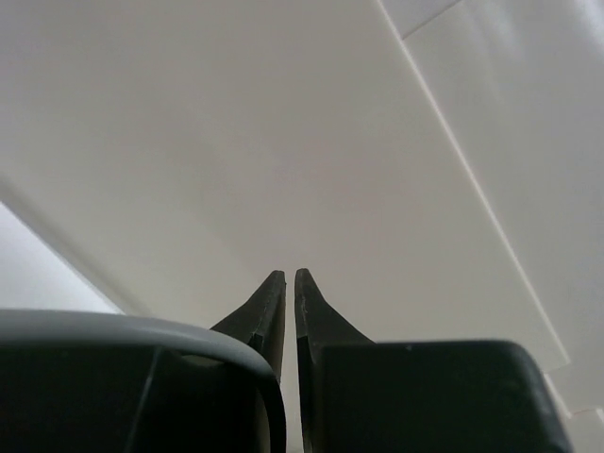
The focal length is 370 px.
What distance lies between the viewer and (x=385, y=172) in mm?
453

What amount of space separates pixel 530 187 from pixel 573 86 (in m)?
0.116

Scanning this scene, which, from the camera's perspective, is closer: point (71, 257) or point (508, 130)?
point (508, 130)

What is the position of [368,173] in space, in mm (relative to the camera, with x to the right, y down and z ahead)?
(79, -68, 455)

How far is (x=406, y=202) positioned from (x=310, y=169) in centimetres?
12.8

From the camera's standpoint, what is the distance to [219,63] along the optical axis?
410 mm

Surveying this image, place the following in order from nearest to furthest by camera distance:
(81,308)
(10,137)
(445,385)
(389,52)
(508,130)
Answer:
(445,385) → (389,52) → (508,130) → (10,137) → (81,308)

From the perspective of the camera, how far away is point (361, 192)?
1.536 ft

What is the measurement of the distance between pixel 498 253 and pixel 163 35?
1.598 ft

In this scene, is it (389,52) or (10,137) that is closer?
(389,52)

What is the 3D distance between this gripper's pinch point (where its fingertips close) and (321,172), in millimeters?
325

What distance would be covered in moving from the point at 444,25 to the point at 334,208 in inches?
9.17

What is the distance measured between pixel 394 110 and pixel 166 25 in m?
0.265

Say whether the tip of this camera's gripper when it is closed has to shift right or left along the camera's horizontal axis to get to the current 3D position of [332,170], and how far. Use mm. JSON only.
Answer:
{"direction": "right", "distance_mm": 41}

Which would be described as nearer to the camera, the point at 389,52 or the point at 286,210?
the point at 389,52

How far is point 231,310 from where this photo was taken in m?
0.581

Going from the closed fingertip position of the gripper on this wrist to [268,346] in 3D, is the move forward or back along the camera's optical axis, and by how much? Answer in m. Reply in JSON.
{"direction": "back", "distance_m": 0.070}

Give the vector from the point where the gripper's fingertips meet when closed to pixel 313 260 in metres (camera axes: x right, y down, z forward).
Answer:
(0.019, 0.024, 0.374)

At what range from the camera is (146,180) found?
19.16 inches

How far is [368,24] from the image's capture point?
379mm

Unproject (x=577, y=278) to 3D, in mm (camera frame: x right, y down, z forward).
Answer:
(373, 68, 503)

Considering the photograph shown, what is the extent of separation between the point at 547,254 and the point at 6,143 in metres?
0.726

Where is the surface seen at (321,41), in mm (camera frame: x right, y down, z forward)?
(18, -197, 391)

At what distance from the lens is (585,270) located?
1.626ft

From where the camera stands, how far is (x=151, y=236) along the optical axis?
529 mm

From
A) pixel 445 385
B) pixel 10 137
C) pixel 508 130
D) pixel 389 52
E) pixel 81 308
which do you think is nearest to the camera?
pixel 445 385

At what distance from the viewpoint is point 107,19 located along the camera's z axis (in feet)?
1.306
